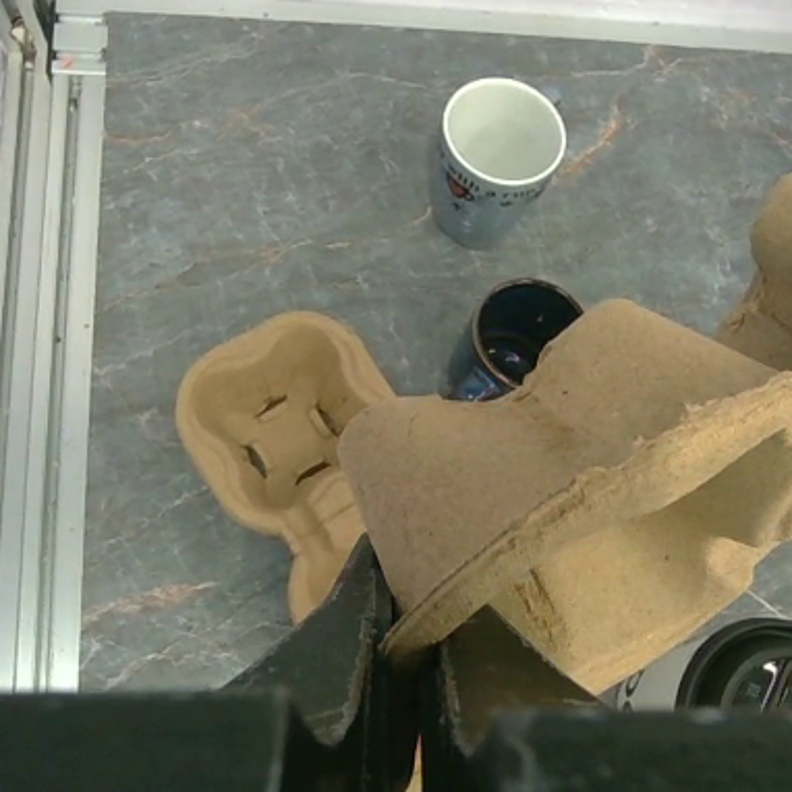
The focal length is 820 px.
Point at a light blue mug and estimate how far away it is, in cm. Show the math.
Pixel: (500, 152)
Endpoints: (445, 230), (531, 88)
Size in pixels = √((531 - 445)² + (230 - 88)²) = 166 px
Physical size ≈ 9.4 cm
Distance = focal length · physical size / size in pixels = 820 · 9.4 / 166 = 46.4 cm
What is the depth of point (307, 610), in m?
0.391
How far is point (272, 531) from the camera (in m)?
0.400
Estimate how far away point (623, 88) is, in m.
0.573
